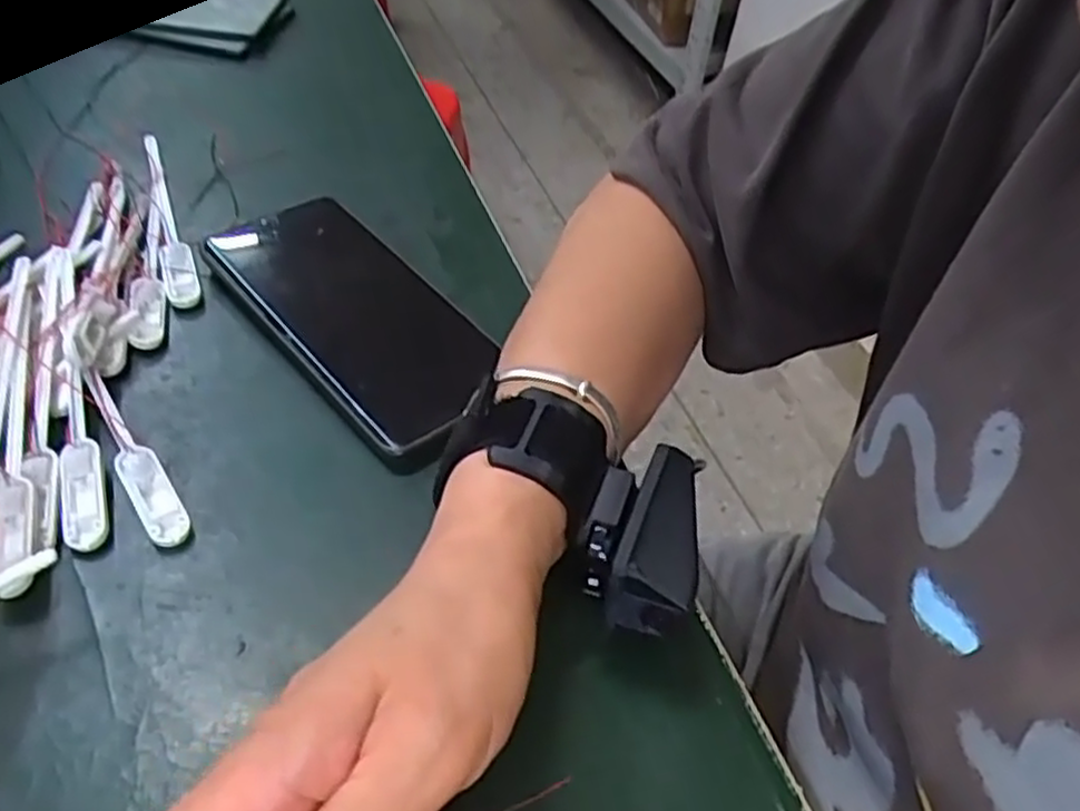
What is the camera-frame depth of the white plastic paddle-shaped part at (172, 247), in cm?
42.3
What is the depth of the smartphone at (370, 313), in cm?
37.7
